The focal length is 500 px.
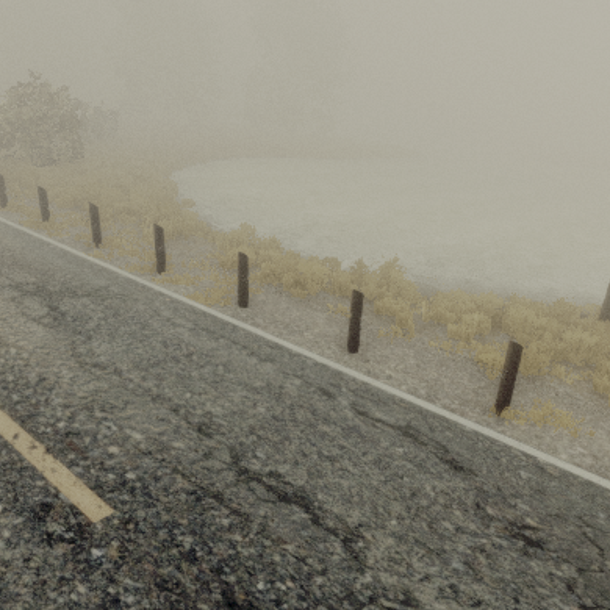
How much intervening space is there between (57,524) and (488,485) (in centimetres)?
384

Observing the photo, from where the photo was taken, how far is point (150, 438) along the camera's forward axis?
5.30 m

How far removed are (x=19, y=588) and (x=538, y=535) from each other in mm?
4064

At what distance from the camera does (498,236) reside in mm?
18514

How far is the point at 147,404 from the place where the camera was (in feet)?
19.4

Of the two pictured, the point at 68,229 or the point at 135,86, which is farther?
the point at 135,86

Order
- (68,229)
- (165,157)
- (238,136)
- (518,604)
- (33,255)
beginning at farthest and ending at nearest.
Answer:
1. (238,136)
2. (165,157)
3. (68,229)
4. (33,255)
5. (518,604)

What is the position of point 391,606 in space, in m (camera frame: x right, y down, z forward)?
(0.64, 2.18, 3.51)

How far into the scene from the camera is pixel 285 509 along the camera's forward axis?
4397 mm

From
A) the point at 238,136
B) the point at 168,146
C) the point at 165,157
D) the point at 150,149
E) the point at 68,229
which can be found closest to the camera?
the point at 68,229

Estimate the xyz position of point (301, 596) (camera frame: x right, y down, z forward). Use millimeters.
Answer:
(-15, 2111, 3586)

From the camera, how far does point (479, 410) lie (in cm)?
641

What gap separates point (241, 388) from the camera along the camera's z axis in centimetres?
635

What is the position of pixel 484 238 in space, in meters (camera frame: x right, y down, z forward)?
(6.71, -2.47, 18.04)

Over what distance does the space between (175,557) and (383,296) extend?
23.5 ft

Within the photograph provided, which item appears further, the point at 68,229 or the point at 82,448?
the point at 68,229

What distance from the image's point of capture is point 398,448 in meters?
5.30

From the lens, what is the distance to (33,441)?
5.21m

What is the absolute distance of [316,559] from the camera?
12.8 feet

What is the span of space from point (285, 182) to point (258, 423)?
23.9 metres

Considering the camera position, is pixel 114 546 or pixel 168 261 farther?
pixel 168 261
